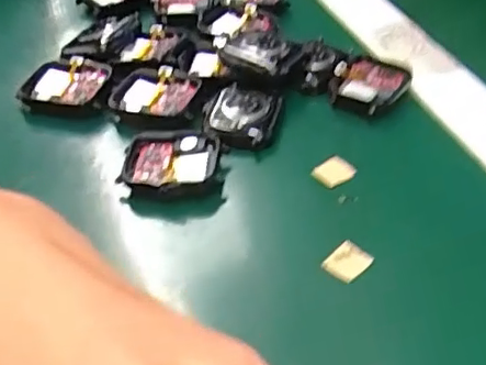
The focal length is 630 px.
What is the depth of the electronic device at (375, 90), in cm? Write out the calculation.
Opposite edges: (334, 72), (404, 94)
Physical span ≈ 4.0 cm
Span in pixels = √((404 − 334)² + (94 − 72)²) = 73 px
Distance from the camera = focal length × physical span ÷ span in pixels = 630 × 4.0 ÷ 73 = 34.5 cm
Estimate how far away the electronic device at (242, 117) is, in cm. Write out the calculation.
Opposite edges: (204, 108), (278, 125)
Physical span ≈ 3.9 cm
Span in pixels = √((278 − 204)² + (125 − 108)²) = 76 px
Distance from the camera = focal length × physical span ÷ span in pixels = 630 × 3.9 ÷ 76 = 32.3 cm
